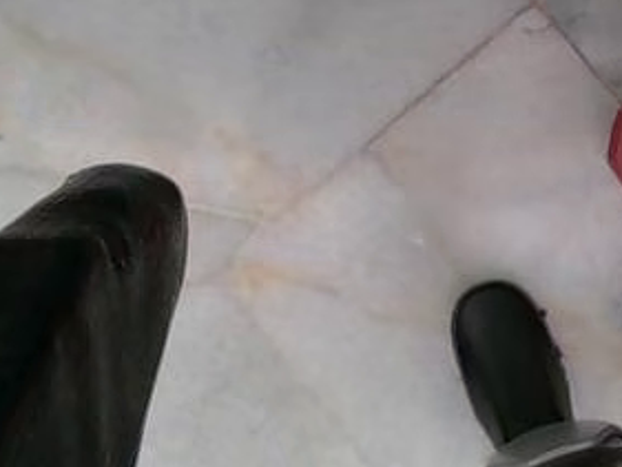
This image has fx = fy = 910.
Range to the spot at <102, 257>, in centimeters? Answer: It's about 8.0 cm away.
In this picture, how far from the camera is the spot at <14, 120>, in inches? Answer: I'd say 27.6 in.
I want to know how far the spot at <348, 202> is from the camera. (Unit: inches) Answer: 26.3 in or so.
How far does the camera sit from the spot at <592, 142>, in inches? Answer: Depth: 25.3 in.
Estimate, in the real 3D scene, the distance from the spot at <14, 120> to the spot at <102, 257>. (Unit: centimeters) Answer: The distance is about 65.9 cm.
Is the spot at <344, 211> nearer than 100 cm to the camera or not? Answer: Yes.
